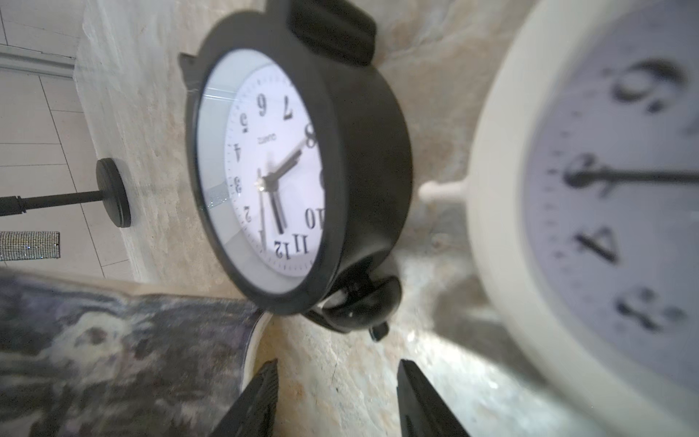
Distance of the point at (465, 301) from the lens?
92 millimetres

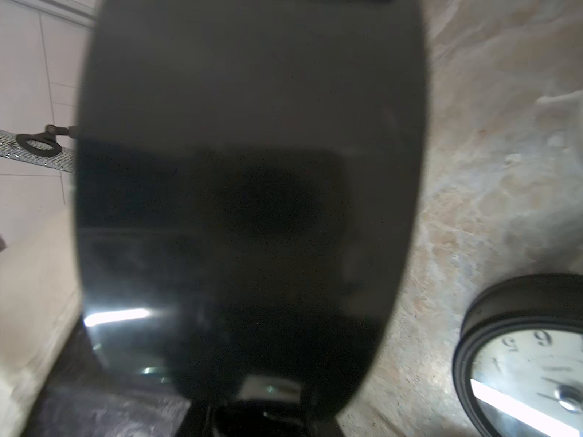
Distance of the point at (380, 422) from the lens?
223 millimetres

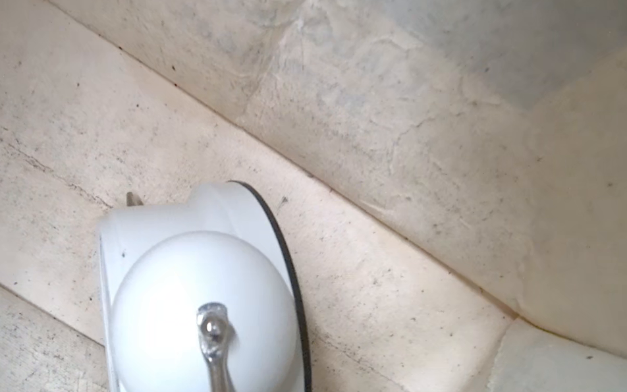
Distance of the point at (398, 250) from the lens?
261 millimetres

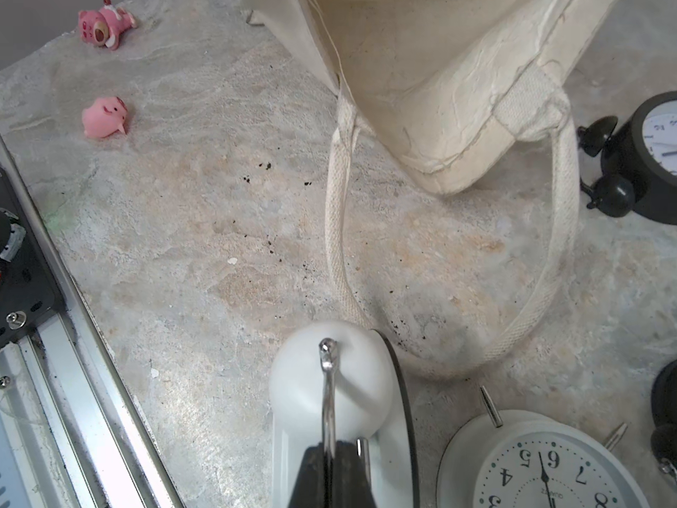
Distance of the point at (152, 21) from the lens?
489 millimetres

